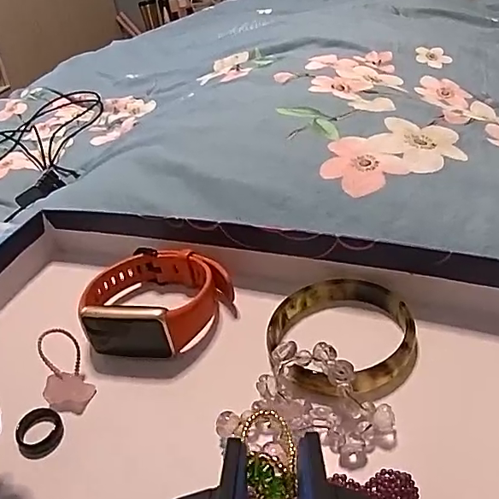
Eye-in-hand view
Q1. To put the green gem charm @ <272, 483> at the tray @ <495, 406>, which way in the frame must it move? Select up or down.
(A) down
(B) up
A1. (B)

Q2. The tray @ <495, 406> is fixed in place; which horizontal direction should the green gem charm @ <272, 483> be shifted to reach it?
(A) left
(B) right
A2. (B)

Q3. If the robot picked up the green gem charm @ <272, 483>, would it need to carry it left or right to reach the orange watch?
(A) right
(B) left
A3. (B)

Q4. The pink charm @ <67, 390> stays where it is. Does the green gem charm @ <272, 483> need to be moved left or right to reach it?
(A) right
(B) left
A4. (B)

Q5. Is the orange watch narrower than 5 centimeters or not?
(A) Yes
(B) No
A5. (B)

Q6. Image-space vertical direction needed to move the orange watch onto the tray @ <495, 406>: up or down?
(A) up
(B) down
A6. (B)

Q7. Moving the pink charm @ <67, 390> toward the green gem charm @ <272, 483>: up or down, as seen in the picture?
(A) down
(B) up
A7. (A)

